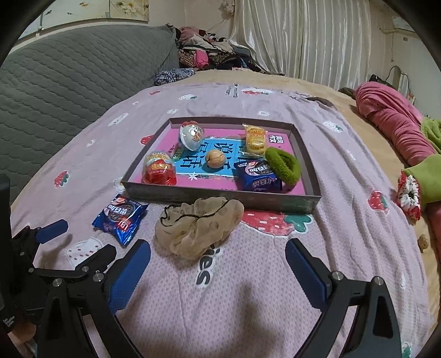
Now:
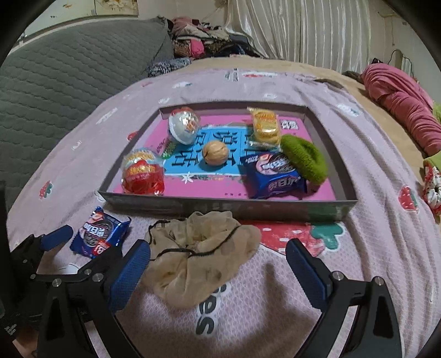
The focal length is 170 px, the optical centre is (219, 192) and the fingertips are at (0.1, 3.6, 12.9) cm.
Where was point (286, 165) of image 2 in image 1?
[267, 170]
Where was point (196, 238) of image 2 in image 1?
[201, 212]
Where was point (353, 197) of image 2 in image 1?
[318, 194]
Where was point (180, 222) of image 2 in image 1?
[188, 205]
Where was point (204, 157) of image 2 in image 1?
[207, 161]
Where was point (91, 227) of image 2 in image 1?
[115, 207]
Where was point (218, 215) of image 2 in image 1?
[216, 199]
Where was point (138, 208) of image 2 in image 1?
[153, 196]
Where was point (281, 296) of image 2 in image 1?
[259, 258]
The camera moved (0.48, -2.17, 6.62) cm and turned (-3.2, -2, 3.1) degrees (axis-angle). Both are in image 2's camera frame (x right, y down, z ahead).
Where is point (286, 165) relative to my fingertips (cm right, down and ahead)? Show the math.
Same point in image 1: (267, 170)
Lens distortion: too large to triangulate
Estimated depth ≈ 17.3 cm
Right of the camera ≈ 7.3 cm
Down from the camera ≈ -2.9 cm
Offset = (right, down, depth) − fingertips = (7.3, -2.9, 17.3) − (0.1, 3.6, 12.9) = (7.2, -6.5, 4.4) cm
Between the fingers? no
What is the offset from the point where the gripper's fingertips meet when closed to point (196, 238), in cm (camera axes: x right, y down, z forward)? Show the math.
Same point in image 1: (201, 212)
Lens distortion: small
Corrected for the turn = (201, 212) rotated by (3.2, 2, -3.1) degrees = (208, 203)
Parallax in y = 203 − 238 = -35 px
Pixels from centre = 203 − 192 = 11 px
Depth = (focal length × move down − pixels from centre × move ahead) / parallax = (170 × (-2.17) − 11 × 6.62) / (-35) = (-368.9 − 72.82) / (-35) = -441.72 / (-35) = 12.6 cm
Right of the camera = (x − centre x) × depth / focal length = (196 − 219) × 12.6 / 170 = -1.7 cm
Down from the camera = (y − centre y) × depth / focal length = (238 − 192) × 12.6 / 170 = 3.4 cm
Offset = (right, down, depth) − fingertips = (-1.7, 3.4, 12.6) − (0.1, 3.6, 12.9) = (-1.8, -0.2, -0.3) cm
Between the fingers? yes
